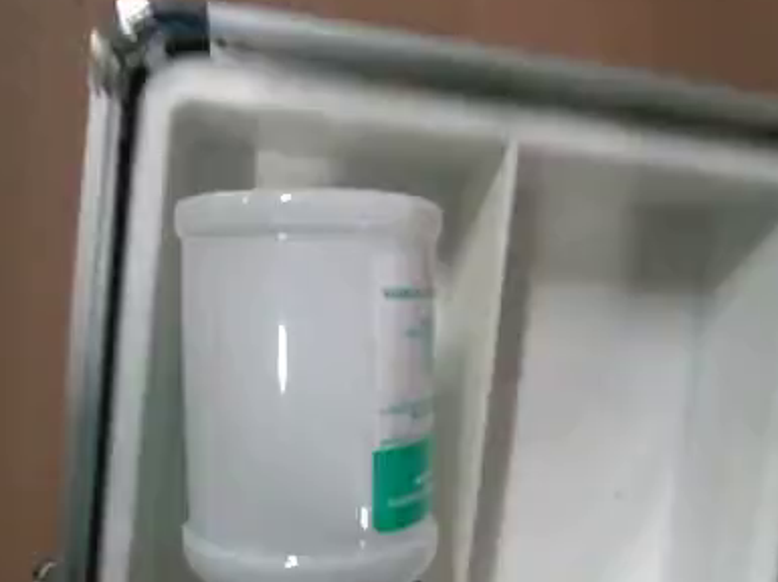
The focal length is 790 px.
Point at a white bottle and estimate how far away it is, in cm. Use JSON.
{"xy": [298, 358], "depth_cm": 12.3}
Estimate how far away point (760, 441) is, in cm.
16.7
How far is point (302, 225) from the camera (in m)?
0.120
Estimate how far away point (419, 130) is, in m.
0.145
